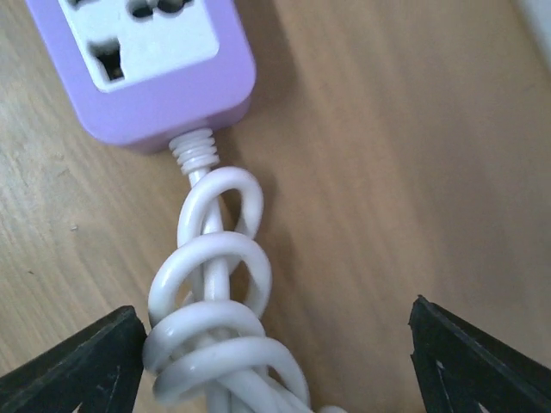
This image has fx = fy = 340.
(1) 3.9 cm forward along the gripper axis — would that still leave it short of the purple socket strip located at <147, 60>? Reply YES or NO.
Solution: NO.
(2) The gripper should point straight at the purple socket strip located at <147, 60>. How far must it move in each in-plane direction?
Solution: Pointing the fingers straight at the purple socket strip located at <147, 60> calls for a shift of 3.4 cm to the left and 6.8 cm up.
